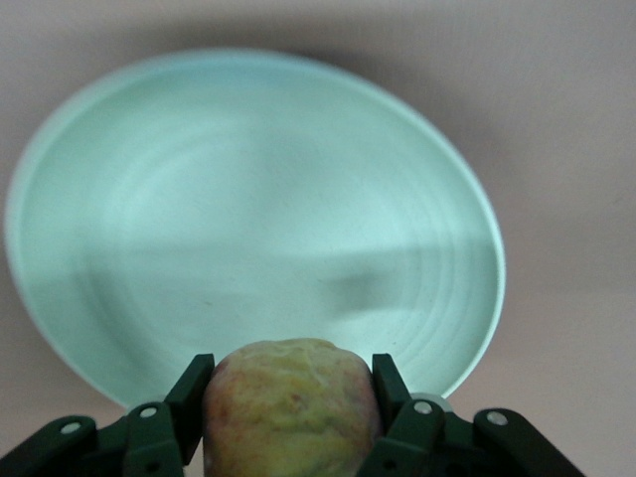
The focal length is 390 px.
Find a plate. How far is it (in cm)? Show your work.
Position in the image: (217, 201)
Opposite edges: (6, 232), (495, 218)
Span in the image = √((495 - 6)² + (232 - 218)²) = 489 px
True span ≈ 21.1 cm
Distance from the camera = focal length · true span / span in the image = 390 · 21.1 / 489 = 16.8 cm
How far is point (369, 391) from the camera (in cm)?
12.9
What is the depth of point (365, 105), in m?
0.14
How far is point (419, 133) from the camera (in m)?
0.15
